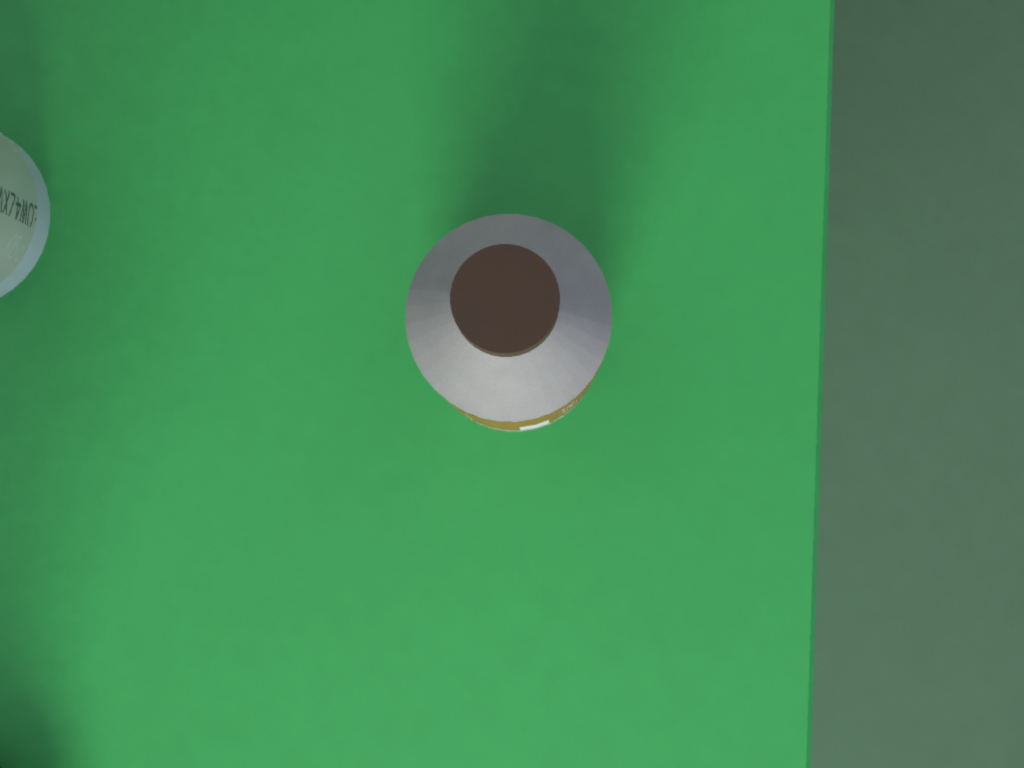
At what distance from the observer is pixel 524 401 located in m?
0.454

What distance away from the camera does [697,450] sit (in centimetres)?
56.2

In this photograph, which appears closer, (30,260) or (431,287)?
(431,287)

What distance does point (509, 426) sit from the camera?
0.513 m

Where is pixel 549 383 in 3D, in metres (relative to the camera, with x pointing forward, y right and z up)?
(0.451, 0.011, 0.000)

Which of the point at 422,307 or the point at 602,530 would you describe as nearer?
the point at 422,307

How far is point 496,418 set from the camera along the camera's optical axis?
46.1 centimetres

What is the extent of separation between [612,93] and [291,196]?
4.94 inches

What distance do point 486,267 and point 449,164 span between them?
16.0 cm

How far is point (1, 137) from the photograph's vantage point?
21.50 inches

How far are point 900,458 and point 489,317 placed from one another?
31.93 inches

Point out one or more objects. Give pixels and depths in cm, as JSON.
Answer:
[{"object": "bottle", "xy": [509, 320], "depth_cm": 41.8}]

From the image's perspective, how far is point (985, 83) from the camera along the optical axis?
1.185 m

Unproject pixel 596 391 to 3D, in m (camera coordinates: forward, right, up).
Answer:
(0.564, 0.031, -0.003)

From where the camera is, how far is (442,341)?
0.447 meters

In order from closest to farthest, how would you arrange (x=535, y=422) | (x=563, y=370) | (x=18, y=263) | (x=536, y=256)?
(x=536, y=256)
(x=563, y=370)
(x=535, y=422)
(x=18, y=263)

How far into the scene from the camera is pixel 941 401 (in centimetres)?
117.0

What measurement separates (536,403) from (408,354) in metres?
0.120
